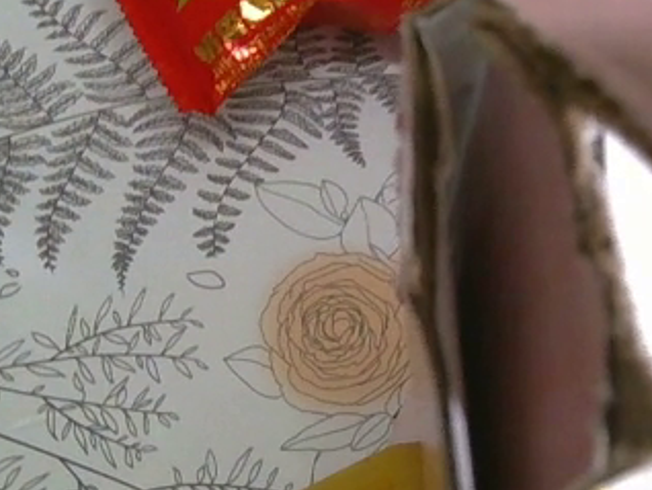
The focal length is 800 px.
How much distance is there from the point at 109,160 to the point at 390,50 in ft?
0.271

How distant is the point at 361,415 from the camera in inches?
7.43

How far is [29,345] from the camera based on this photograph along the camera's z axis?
0.652 ft

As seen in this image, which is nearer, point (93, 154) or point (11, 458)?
point (11, 458)

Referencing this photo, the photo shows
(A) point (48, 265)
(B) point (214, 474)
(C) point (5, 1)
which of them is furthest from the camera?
(C) point (5, 1)

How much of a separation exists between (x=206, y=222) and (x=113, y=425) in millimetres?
53

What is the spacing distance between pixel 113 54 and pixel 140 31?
2.8 cm

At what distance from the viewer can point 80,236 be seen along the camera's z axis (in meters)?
0.209

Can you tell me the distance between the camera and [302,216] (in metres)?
0.209

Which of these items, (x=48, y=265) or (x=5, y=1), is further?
(x=5, y=1)

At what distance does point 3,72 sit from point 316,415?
0.421 ft

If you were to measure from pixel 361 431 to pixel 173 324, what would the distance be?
52 millimetres

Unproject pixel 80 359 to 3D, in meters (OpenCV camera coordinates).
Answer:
(-0.056, 0.026, 0.197)

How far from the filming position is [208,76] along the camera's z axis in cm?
20.1

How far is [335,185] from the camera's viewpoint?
0.696ft

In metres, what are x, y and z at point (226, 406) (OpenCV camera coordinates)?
(-0.022, 0.037, 0.191)

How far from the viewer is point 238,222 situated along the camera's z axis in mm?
209

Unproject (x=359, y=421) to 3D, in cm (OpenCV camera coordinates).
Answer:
(0.8, 4.1, 18.8)

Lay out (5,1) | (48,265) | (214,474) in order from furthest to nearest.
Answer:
(5,1)
(48,265)
(214,474)

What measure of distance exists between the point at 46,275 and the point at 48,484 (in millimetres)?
49

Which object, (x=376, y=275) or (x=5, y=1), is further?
(x=5, y=1)

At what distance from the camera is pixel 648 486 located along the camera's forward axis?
0.172m

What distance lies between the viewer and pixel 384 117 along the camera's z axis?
22.0 cm
